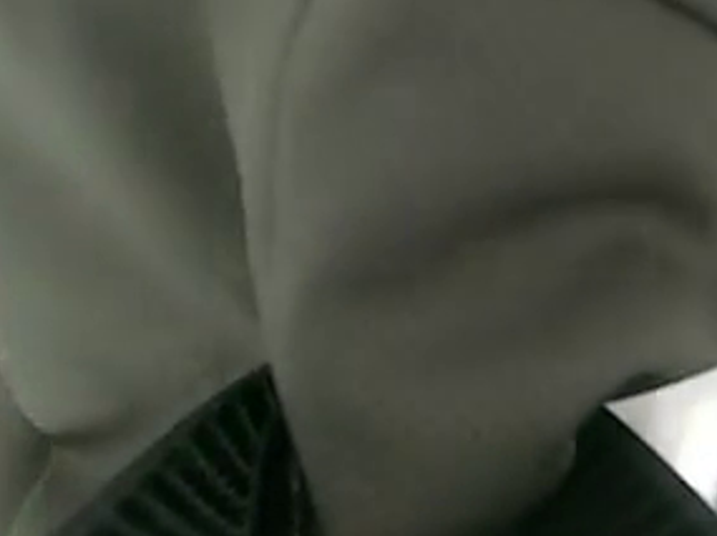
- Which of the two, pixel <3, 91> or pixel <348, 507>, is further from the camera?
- pixel <3, 91>
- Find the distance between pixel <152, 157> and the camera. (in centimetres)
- ~12.9 cm
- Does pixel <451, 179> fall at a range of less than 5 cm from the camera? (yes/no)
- no
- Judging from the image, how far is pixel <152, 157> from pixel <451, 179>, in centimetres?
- ~4.0 cm
